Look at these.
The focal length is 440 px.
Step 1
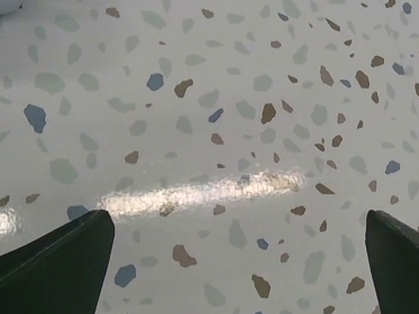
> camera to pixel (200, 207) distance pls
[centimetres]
~32.9 centimeters
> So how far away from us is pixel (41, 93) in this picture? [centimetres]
~32.0 centimeters
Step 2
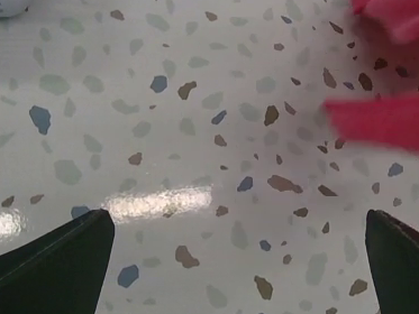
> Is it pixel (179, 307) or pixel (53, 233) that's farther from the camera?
pixel (179, 307)
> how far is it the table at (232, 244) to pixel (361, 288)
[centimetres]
~11.5 centimeters
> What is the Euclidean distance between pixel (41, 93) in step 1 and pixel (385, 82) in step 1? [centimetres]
~30.6 centimeters
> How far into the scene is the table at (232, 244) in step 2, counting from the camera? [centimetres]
~32.9 centimeters
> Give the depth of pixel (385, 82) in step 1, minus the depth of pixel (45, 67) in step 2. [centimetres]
8.4 centimeters
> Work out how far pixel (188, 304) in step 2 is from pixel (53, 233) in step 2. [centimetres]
~20.3 centimeters
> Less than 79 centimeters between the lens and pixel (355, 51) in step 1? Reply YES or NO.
YES
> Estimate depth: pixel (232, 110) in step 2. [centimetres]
~35.9 centimeters
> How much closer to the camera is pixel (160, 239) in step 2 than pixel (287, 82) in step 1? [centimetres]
6.4 centimeters
